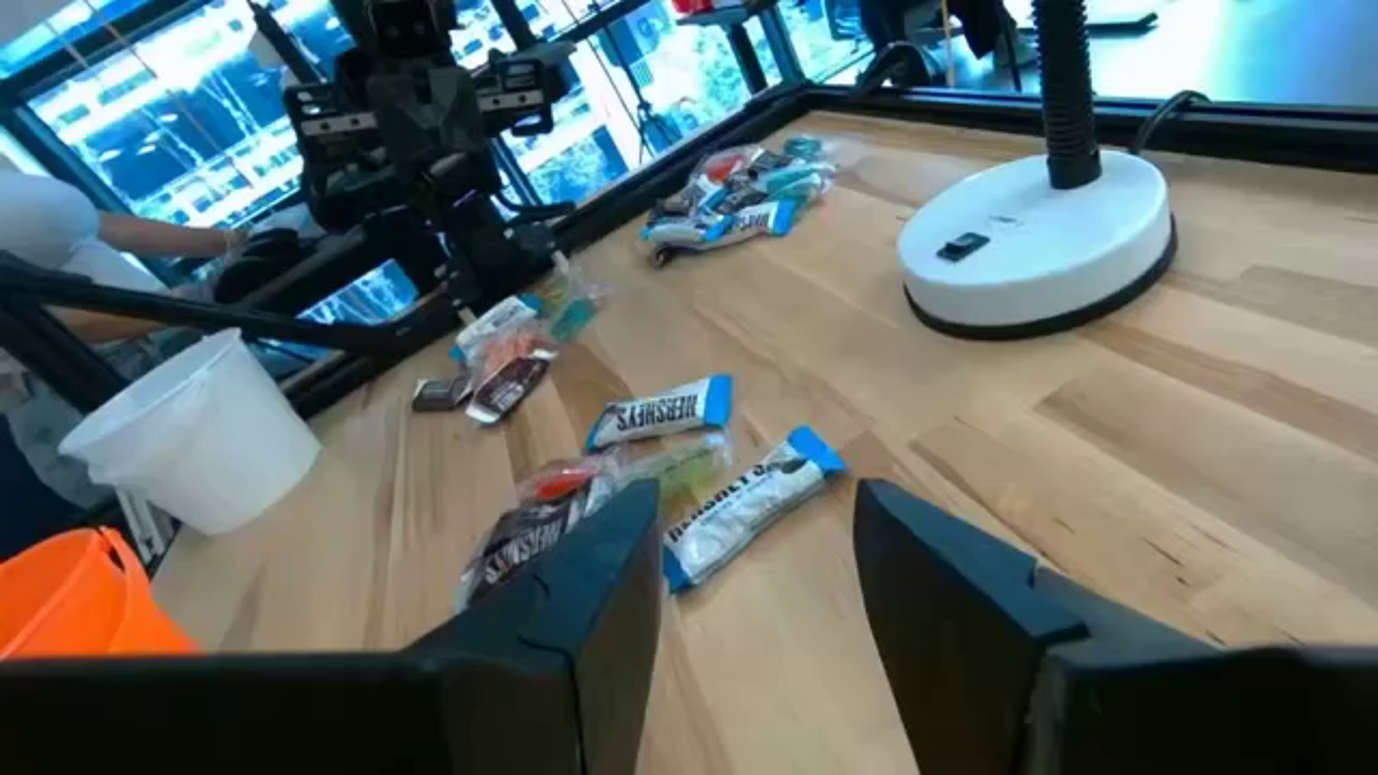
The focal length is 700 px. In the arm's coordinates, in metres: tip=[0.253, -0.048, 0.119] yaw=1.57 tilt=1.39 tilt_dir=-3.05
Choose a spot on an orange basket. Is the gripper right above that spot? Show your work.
Orange basket: at (78, 610)
Spot straight below the gripper: below the picture
Offset right in the picture ≈ -0.297 m
Offset up in the picture ≈ 0.103 m
Picture right, in the arm's axes = (cos(yaw), sin(yaw)) = (cos(1.57), sin(1.57)) = (0.001, 1.000)
Picture up, in the arm's axes = (-sin(yaw), cos(yaw)) = (-1.000, 0.001)
Move = offset right · picture right + offset up · picture up = -0.297 · (0.001, 1.000) + 0.103 · (-1.000, 0.001) = (-0.103, -0.297) m
New position = tip + move = (0.253, -0.048) + (-0.103, -0.297) = (0.150, -0.345) m
Length of the move = √((-0.103)² + (-0.297)²) = 0.314 m
Lined up (within 0.02 m)? 0.314 ≥ 0.02, so no
